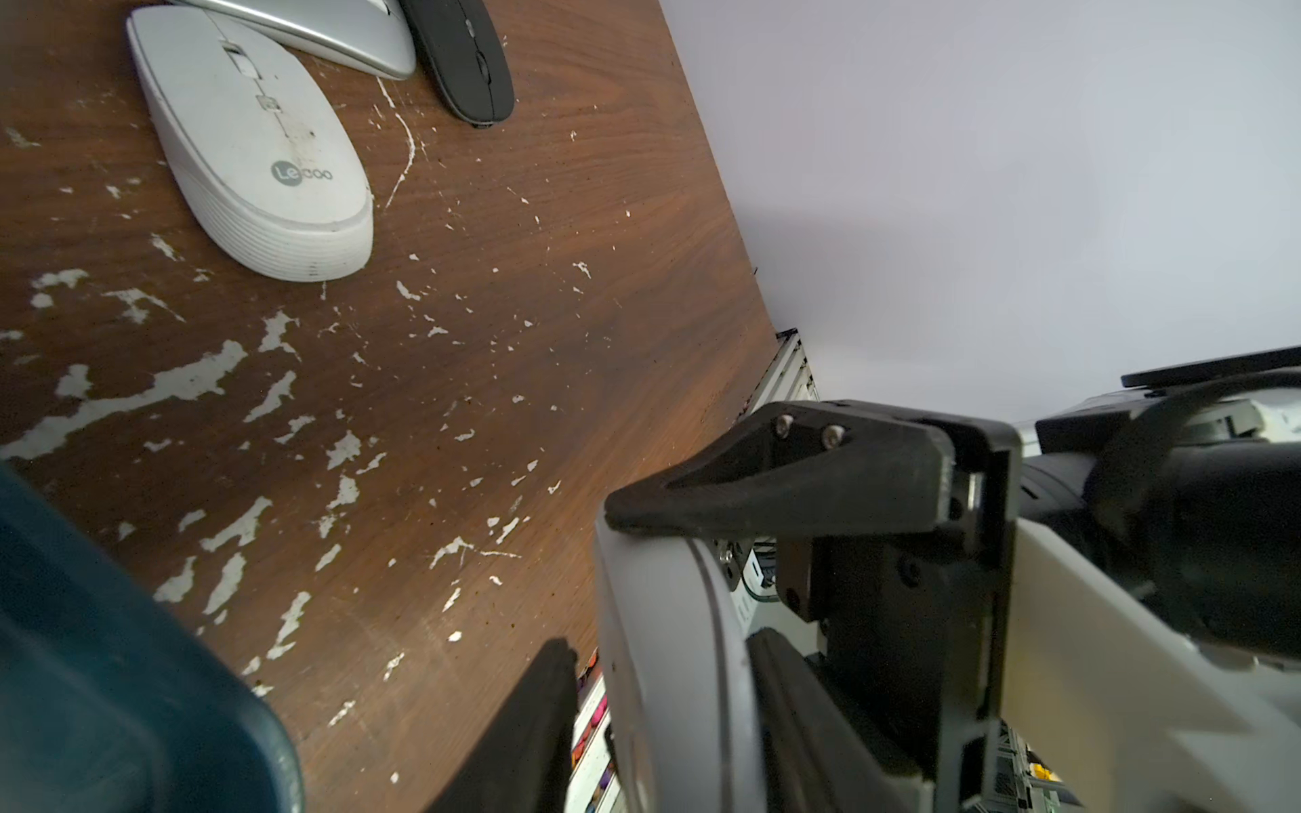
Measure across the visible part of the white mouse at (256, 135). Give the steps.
True size ≈ 6.1 cm
Edges: (174, 176), (327, 100)
Apparent size = sqrt((327 - 174)^2 + (176 - 100)^2) = 171 px
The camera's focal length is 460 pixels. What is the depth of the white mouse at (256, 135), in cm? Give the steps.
Depth = focal length * true size / apparent size = 460 * 6.1 / 171 = 16.4 cm
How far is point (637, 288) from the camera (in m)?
0.39
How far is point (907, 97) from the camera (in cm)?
51.9
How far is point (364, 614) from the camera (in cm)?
18.8
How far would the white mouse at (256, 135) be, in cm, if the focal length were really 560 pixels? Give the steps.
Depth = focal length * true size / apparent size = 560 * 6.1 / 171 = 20.0 cm
